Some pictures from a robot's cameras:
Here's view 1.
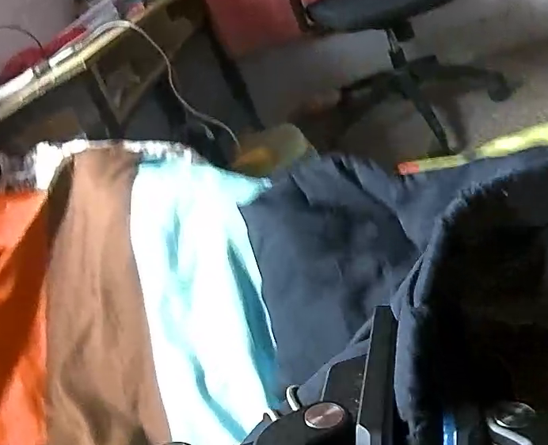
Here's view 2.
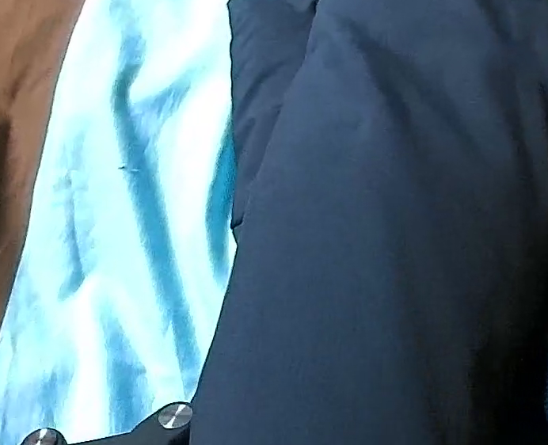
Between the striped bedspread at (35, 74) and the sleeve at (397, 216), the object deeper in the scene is the striped bedspread.
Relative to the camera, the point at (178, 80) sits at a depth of 24.5 cm.
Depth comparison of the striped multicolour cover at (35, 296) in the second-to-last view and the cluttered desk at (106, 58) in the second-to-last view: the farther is the cluttered desk.
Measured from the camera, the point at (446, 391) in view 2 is 7.8 cm away.
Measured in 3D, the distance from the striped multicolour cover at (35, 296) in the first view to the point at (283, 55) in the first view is 150.8 cm.
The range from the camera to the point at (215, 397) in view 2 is 8.4 cm.
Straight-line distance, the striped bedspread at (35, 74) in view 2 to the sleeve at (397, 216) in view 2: 25.8 cm.
